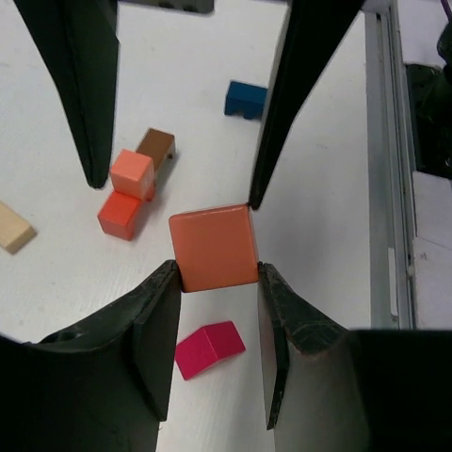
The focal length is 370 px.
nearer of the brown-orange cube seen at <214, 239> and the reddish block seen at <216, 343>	The brown-orange cube
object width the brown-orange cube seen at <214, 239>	30 millimetres
